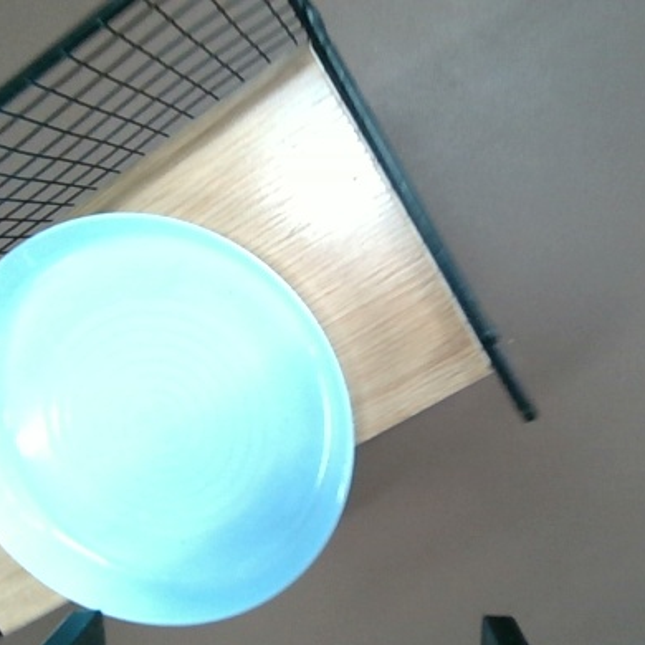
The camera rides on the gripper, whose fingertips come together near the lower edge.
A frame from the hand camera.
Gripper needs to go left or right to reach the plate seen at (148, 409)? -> Left.
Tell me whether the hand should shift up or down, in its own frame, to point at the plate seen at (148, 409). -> Up.
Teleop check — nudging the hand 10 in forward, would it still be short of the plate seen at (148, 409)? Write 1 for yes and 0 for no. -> 0
